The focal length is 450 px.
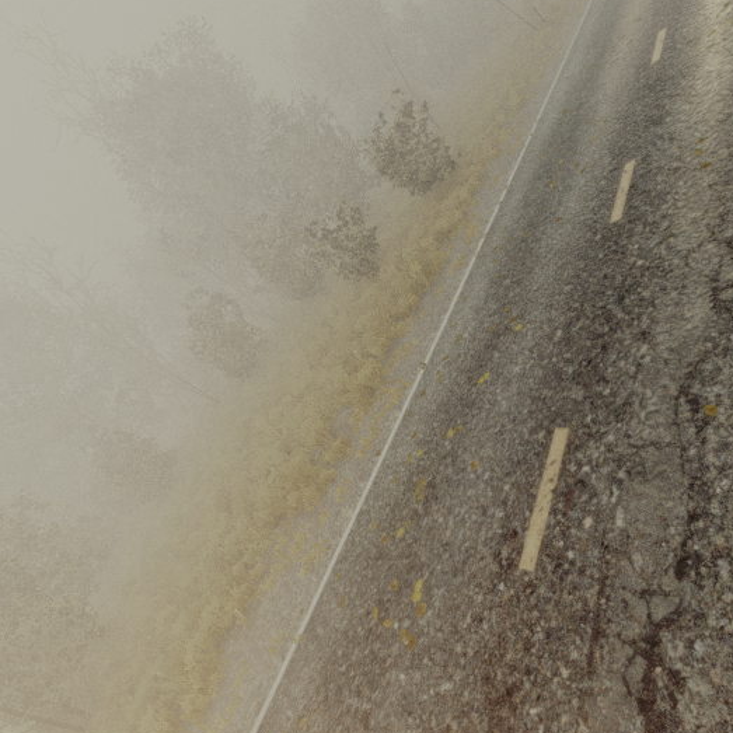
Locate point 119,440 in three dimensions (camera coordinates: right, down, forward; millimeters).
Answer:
(-11690, 3474, 21903)

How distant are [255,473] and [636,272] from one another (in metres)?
10.5

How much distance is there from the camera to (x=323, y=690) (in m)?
5.39

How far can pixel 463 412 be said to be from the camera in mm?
6472

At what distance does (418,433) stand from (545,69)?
1599 cm

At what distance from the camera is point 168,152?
20152mm

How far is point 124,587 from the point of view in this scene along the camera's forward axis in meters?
15.4

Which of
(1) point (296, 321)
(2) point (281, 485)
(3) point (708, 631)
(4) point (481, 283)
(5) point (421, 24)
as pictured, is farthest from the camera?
(5) point (421, 24)

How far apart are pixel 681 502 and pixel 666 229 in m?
3.60

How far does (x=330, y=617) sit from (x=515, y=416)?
364cm

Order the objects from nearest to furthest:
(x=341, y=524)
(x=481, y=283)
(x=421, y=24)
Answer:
(x=341, y=524), (x=481, y=283), (x=421, y=24)

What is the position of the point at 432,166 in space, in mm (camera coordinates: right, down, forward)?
(2356, -7143, 15569)

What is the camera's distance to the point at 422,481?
624 cm

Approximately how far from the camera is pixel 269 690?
6.52 meters

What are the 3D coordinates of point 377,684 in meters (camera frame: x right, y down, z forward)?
(0.12, 3.25, 4.73)

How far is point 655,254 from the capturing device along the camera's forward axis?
5.24 meters

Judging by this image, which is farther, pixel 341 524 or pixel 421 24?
pixel 421 24

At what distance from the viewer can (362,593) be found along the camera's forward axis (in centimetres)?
588

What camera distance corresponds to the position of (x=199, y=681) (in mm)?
7916

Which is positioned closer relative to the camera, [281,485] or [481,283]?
[481,283]

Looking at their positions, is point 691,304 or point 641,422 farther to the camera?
point 691,304

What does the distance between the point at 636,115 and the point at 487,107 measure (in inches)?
505

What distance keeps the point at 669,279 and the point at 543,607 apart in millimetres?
3676
